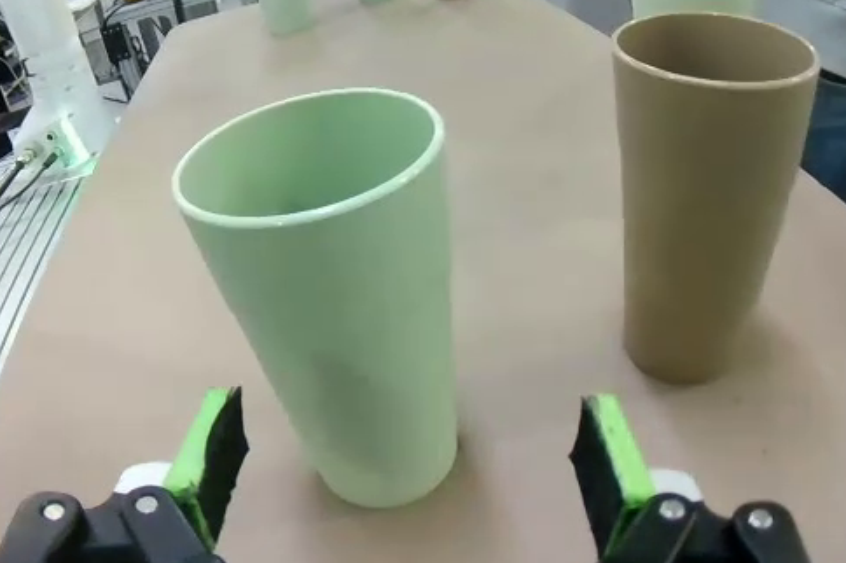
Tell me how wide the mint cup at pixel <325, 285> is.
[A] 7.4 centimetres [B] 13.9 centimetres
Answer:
A
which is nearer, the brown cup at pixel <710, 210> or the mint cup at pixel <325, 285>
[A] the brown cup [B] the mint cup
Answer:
B
